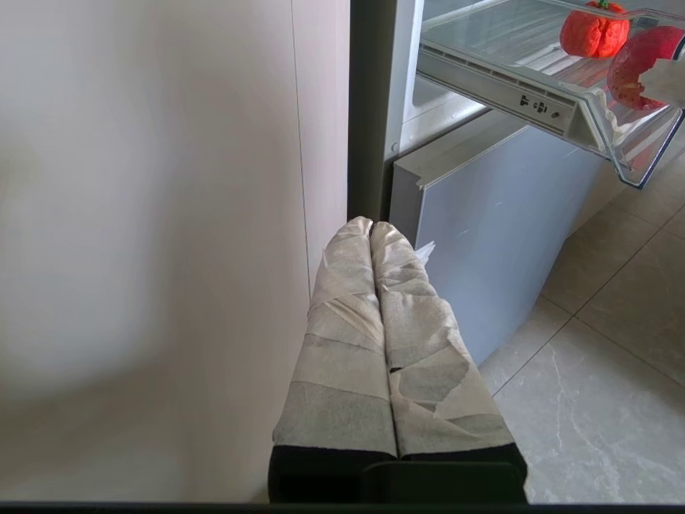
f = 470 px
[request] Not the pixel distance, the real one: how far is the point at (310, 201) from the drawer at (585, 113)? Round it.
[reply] 0.29 meters
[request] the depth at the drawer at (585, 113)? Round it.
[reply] 0.43 meters
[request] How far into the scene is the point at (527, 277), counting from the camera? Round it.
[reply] 1.07 meters
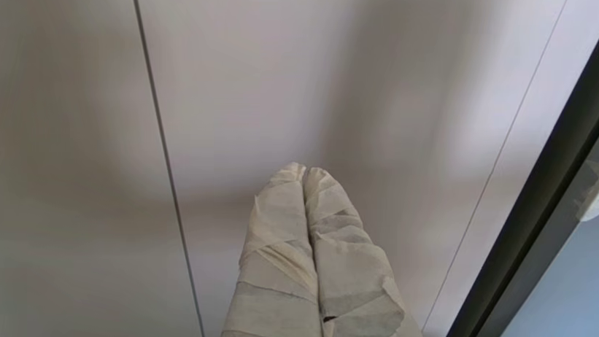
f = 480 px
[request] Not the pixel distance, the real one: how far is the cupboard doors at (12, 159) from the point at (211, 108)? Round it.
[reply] 0.24 meters
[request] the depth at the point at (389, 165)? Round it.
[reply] 0.68 meters
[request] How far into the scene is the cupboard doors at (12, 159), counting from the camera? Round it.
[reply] 0.53 meters
